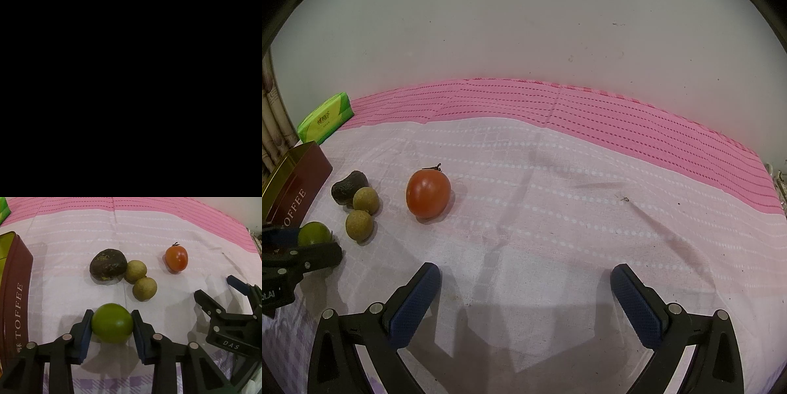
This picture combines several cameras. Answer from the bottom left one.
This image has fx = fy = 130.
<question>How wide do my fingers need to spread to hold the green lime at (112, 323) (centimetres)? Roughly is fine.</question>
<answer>4</answer>
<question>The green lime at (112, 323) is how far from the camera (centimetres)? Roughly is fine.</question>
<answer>9</answer>
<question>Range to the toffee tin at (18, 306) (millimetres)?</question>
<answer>104</answer>
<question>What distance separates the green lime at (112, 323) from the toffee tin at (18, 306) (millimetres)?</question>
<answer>101</answer>
